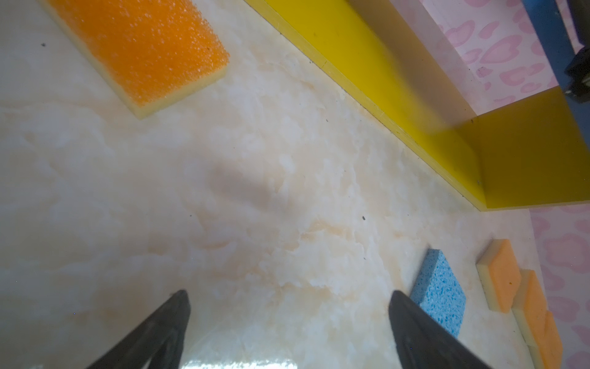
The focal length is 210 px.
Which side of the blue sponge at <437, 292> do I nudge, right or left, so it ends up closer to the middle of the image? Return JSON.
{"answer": "right"}
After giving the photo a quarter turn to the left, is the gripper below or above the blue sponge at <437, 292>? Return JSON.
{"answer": "below"}
